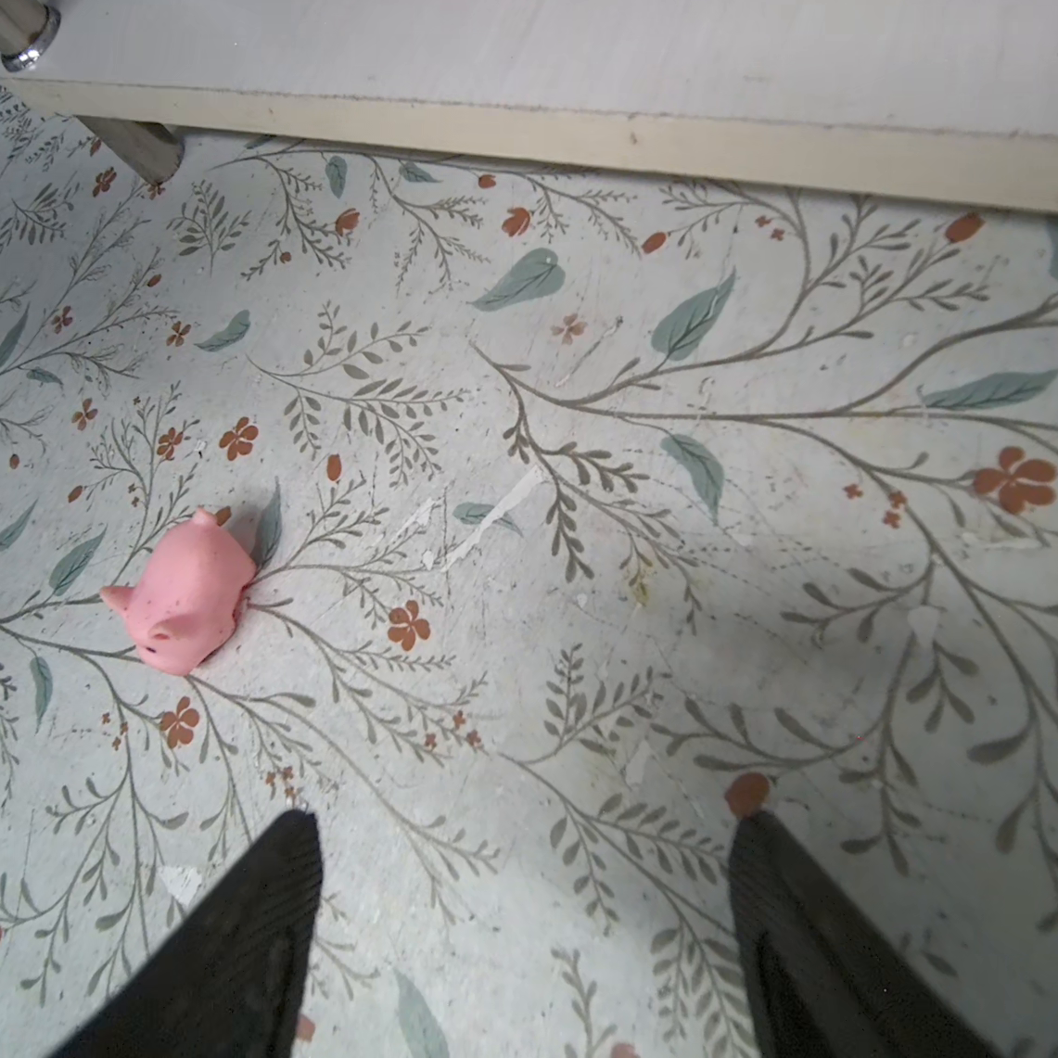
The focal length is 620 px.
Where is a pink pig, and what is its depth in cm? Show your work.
Location: (178, 611)
Endpoints: (151, 557), (225, 641)
Size in pixels = sqrt((225 - 151)^2 + (641 - 557)^2) = 112 px
Actual size ≈ 3.4 cm
Distance from the camera = focal length * actual size / size in pixels = 620 * 3.4 / 112 = 18.8 cm
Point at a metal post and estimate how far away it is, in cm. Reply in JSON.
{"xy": [5, 12], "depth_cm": 24.0}
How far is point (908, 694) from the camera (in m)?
0.142
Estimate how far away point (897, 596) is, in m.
0.149
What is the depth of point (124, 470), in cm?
25.5
